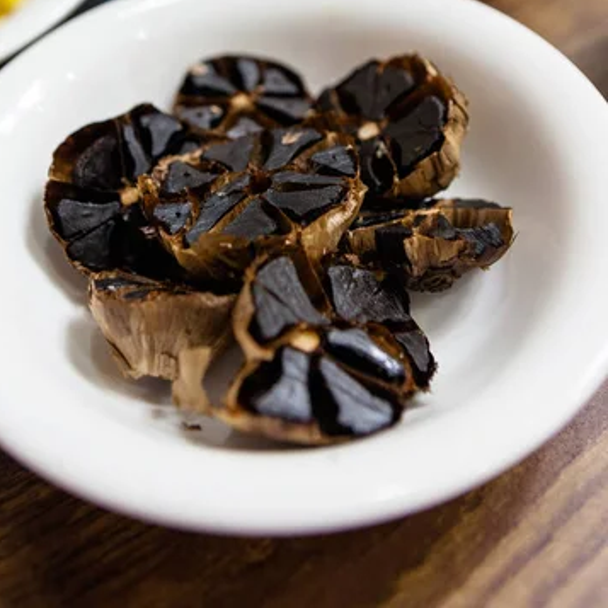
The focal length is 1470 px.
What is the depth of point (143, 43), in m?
0.33
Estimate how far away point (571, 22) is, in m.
0.37
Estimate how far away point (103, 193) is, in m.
0.30
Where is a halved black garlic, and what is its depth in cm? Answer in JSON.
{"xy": [319, 355], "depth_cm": 26.7}
